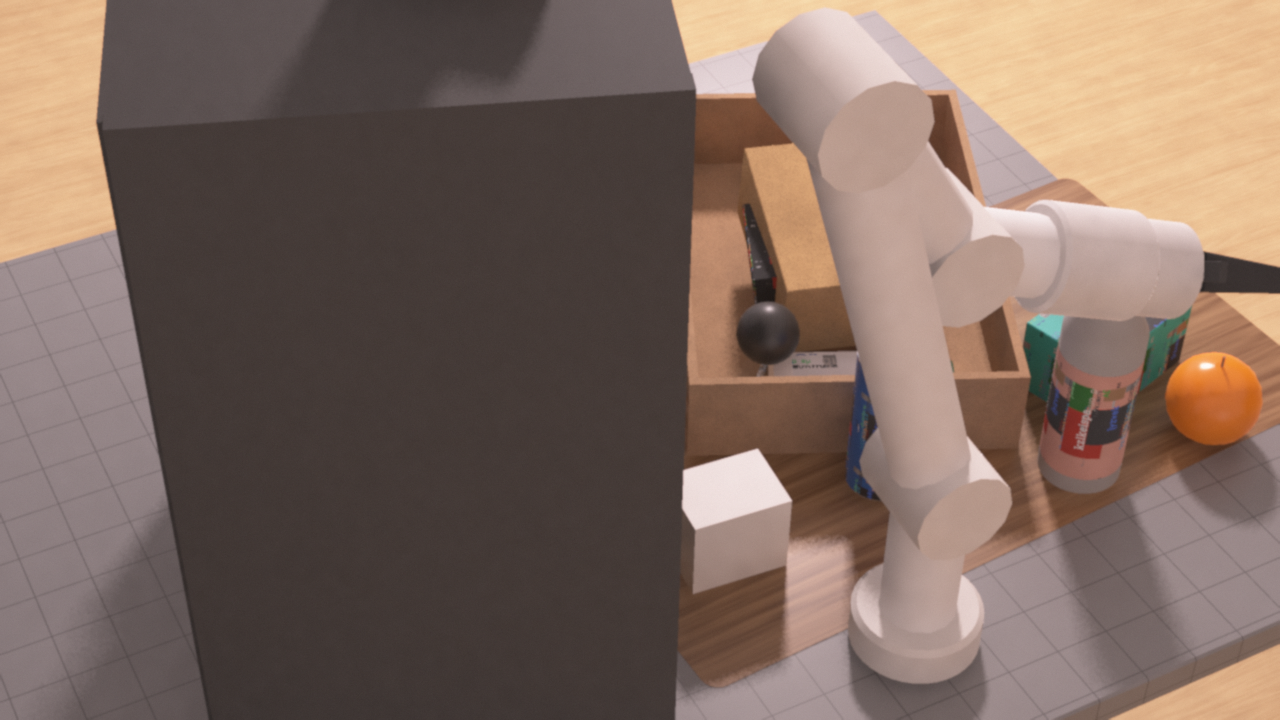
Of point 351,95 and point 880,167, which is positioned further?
point 880,167

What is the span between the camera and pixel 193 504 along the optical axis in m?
1.269

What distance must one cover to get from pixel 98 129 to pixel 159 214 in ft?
0.183

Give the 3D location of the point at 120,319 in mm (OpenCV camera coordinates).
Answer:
(-431, -34, 1830)

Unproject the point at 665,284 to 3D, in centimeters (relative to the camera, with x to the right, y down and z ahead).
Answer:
(1.4, -4.1, 120.6)

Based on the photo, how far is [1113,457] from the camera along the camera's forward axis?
167.1 centimetres

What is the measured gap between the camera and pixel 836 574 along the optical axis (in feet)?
5.329

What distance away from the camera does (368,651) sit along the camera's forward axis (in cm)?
137.3

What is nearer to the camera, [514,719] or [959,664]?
[514,719]

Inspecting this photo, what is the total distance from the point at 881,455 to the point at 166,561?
542 mm

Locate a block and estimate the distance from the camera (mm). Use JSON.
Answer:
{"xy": [732, 521], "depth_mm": 1574}

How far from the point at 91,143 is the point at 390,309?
203.8cm

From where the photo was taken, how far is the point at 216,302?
3.845 ft

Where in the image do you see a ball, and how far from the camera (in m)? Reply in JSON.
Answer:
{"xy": [768, 333], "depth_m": 1.687}

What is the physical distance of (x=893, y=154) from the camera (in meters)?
1.205

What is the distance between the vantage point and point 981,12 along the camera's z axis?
3.382m

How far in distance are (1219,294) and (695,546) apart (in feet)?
4.961

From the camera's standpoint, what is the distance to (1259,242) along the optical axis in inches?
116.89
